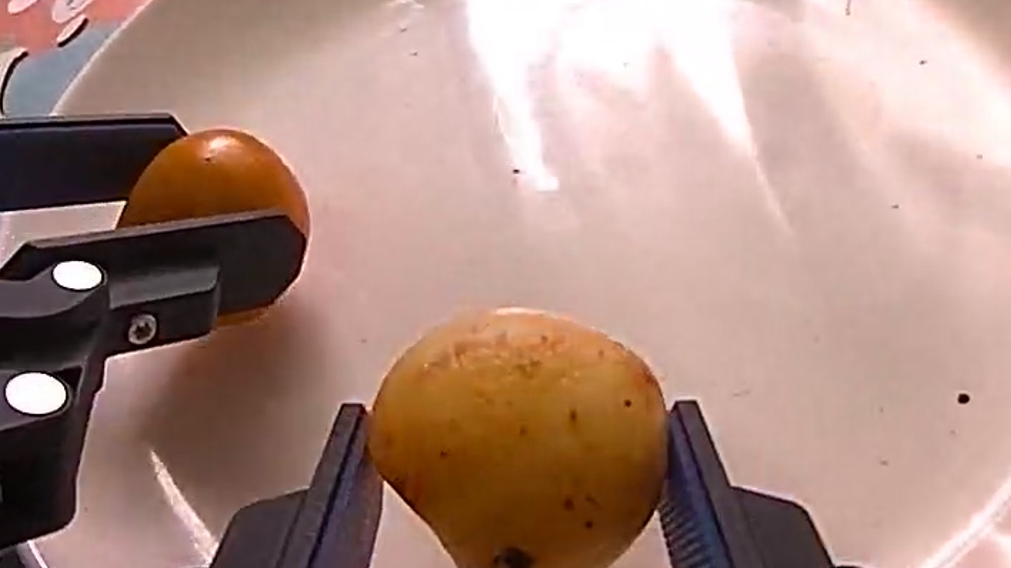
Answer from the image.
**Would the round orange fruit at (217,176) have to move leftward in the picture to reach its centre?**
no

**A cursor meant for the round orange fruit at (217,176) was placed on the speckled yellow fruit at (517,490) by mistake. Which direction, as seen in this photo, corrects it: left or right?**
left

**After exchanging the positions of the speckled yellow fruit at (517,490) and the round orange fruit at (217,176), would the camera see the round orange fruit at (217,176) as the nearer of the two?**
yes

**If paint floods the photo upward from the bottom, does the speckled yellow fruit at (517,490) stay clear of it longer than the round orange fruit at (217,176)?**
no

